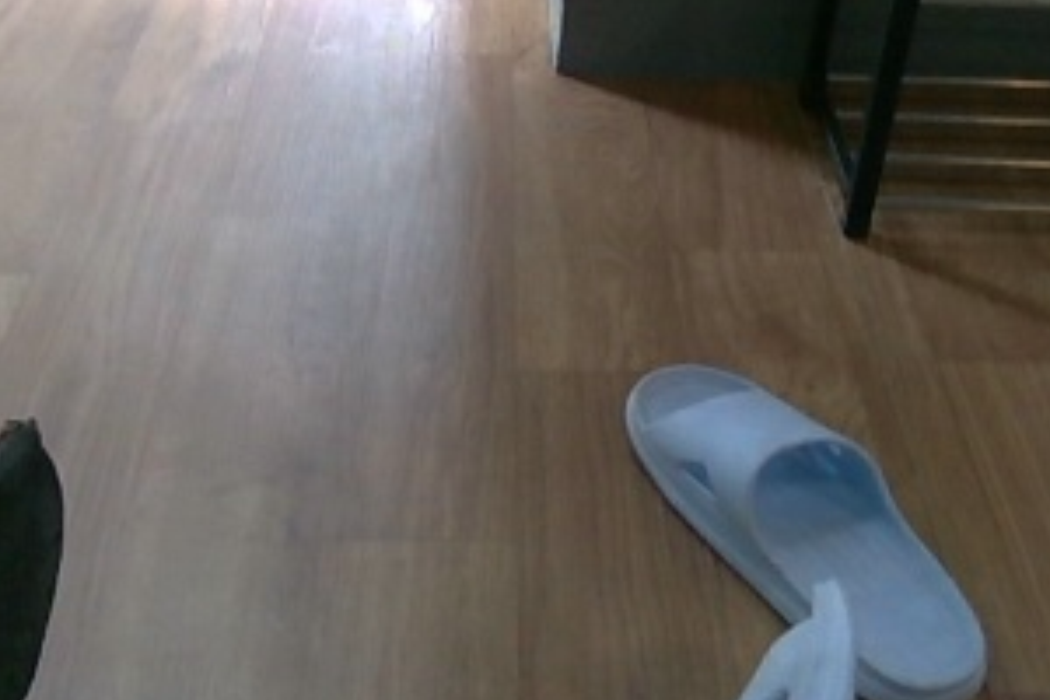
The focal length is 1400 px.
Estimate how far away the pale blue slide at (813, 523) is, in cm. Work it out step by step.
True span: about 24.1 cm
Endpoints: (662, 369), (976, 689)
Span in the image = sqrt((976 - 662)^2 + (689 - 369)^2) = 448 px
Distance from the camera = focal length * true span / span in the image = 1400 * 24.1 / 448 = 75.3 cm
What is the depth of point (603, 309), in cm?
88.9
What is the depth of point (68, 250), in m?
0.945
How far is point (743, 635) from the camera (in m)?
0.689
